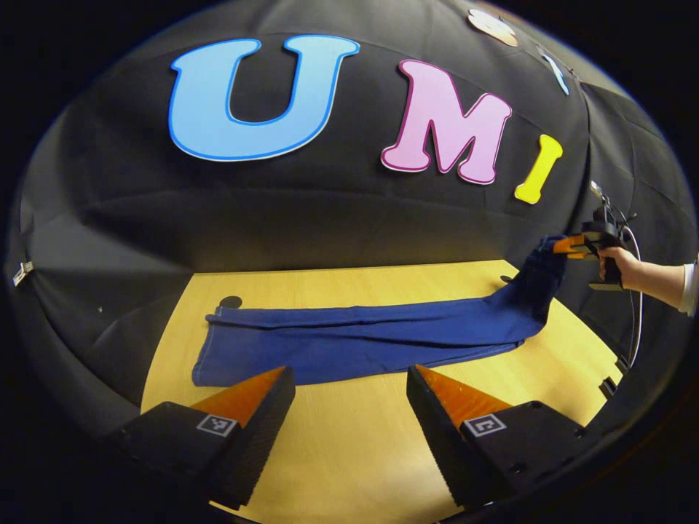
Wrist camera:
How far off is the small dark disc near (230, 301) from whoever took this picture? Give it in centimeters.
48.8cm

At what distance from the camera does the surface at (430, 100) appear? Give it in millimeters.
358mm

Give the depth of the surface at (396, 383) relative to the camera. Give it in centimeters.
32.8cm

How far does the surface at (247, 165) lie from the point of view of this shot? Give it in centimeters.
37.9cm

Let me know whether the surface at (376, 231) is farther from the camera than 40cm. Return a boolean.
True

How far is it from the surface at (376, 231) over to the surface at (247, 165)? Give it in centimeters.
35.4cm

